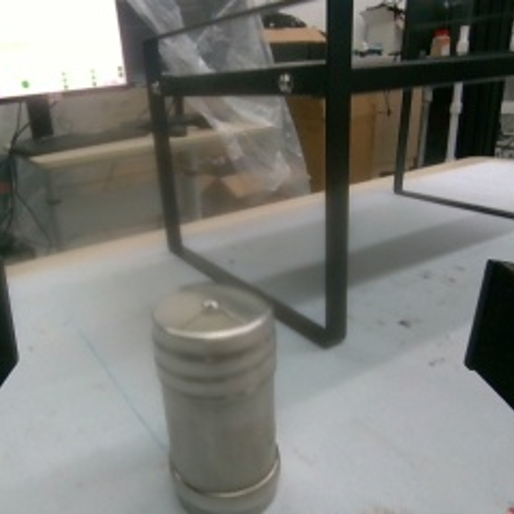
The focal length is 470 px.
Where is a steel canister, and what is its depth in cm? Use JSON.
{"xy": [217, 395], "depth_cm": 14.7}
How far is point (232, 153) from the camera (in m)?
1.43
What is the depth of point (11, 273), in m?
0.42
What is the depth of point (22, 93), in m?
1.52
